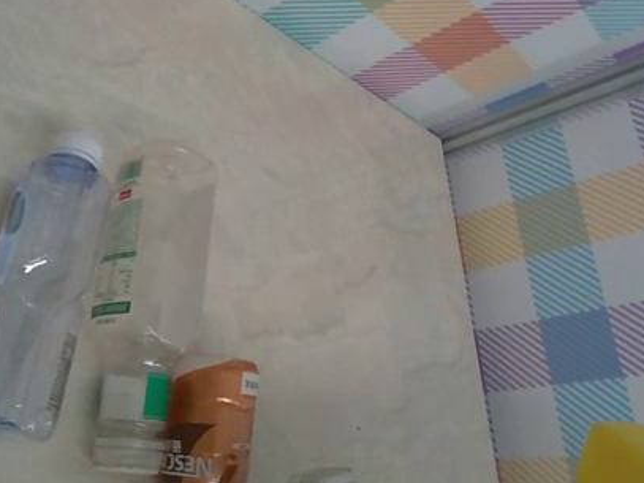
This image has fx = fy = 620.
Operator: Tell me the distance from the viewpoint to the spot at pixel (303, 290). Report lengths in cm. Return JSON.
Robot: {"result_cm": 59}
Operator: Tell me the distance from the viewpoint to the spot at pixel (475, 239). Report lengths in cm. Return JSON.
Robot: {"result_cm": 96}
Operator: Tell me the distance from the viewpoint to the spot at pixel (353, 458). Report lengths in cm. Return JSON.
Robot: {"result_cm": 58}
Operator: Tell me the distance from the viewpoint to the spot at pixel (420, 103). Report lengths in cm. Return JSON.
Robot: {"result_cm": 90}
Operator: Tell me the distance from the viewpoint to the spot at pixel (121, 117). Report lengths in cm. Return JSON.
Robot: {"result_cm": 46}
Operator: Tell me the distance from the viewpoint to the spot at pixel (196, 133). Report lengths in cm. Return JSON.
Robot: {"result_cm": 52}
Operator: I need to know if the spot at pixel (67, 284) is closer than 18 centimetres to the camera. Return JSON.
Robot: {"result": false}
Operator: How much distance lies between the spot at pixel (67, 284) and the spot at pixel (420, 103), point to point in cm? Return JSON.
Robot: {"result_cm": 67}
